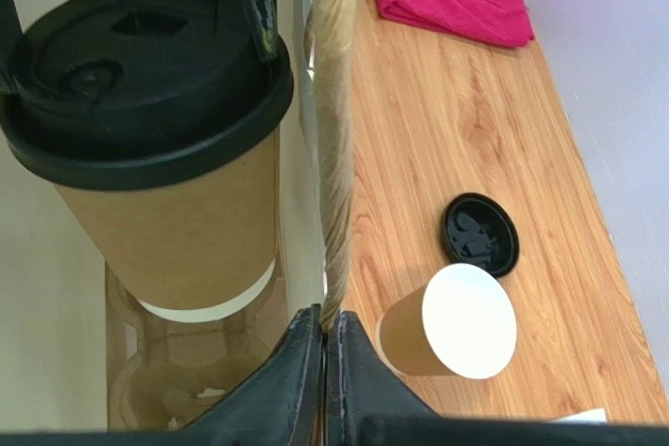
1. What does the cup at 449,326 measure across? No need to be exact.
0.11 m.
2. From this vantage point, how far off is the cup at 449,326? No need to be exact.
0.45 m.
3. How much distance lies between the cup at 449,326 and the black lid at 149,99, point to point? No need to be exact.
0.34 m.
